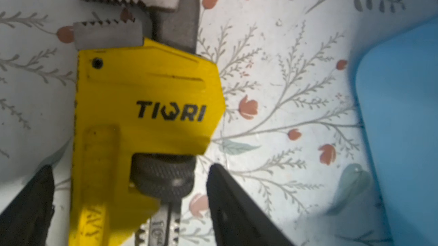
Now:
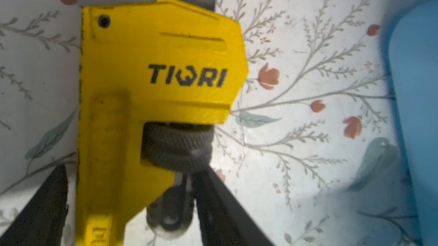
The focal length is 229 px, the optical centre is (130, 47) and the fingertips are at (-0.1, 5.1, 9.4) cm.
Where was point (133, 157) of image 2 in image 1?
[122, 185]
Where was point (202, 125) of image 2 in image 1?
[184, 156]
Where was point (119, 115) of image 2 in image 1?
[110, 146]
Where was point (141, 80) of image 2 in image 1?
[129, 115]
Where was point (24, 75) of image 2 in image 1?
[24, 107]
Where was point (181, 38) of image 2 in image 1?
[165, 78]
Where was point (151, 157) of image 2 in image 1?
[138, 185]
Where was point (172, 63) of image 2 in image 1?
[157, 100]
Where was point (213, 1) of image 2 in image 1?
[194, 43]
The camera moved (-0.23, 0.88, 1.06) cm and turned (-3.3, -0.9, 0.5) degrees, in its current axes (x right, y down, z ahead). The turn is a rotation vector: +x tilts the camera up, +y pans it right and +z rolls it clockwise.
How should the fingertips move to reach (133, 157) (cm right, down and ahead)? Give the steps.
Match in image 1: (122, 185)
Lens distortion: small, but non-square pixels can throw off triangulation
Depth by eye ≈ 8.2 cm
Right of the camera ≈ 0.1 cm
Down from the camera ≈ 3.7 cm
Offset = (right, down, depth) − fingertips = (0.1, 3.7, 8.2) − (-0.1, 5.1, 9.4) = (0.2, -1.4, -1.2) cm
Is that point where the fingertips would close? maybe
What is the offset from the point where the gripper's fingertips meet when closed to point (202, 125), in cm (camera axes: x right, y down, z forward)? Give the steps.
Match in image 1: (184, 156)
Lens distortion: small, but non-square pixels can throw off triangulation
Depth by eye ≈ 8.4 cm
Right of the camera ≈ 2.6 cm
Down from the camera ≈ 2.7 cm
Offset = (right, down, depth) − fingertips = (2.6, 2.7, 8.4) − (-0.1, 5.1, 9.4) = (2.7, -2.4, -1.0) cm
Is that point where the fingertips would close? no
